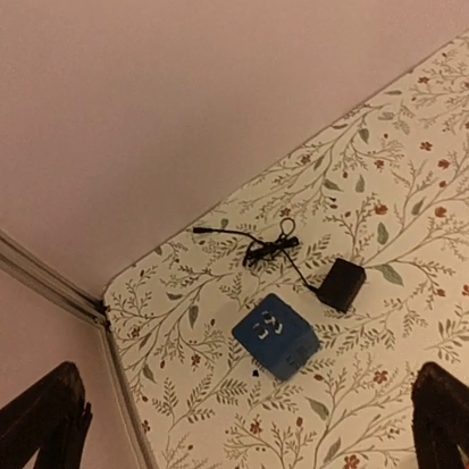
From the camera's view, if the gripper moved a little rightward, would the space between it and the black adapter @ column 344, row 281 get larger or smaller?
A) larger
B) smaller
B
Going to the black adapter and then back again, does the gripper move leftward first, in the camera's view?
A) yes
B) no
B
